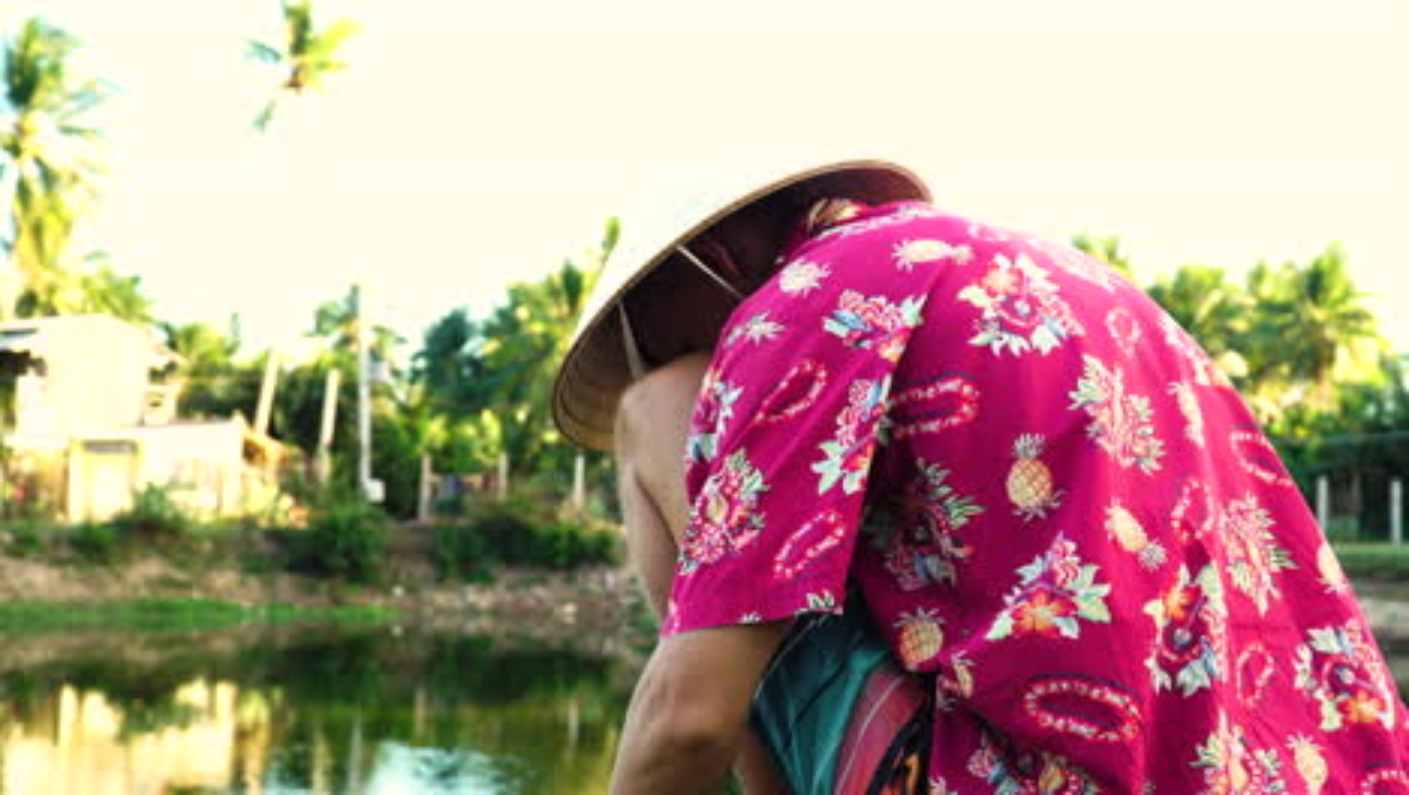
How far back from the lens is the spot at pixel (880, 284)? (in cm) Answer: It's 213 centimeters away.
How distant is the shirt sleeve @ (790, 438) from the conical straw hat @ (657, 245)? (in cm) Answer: Best guess: 21 centimeters.
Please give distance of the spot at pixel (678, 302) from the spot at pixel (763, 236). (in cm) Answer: My estimate is 9 centimeters.
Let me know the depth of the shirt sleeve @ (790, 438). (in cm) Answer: The camera is 213 centimeters from the shirt sleeve @ (790, 438).
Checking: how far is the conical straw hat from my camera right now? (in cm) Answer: About 218 centimeters.
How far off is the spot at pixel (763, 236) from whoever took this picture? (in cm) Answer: Maybe 219 centimeters.
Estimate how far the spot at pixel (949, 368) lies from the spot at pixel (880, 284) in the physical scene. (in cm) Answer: I get 9 centimeters.
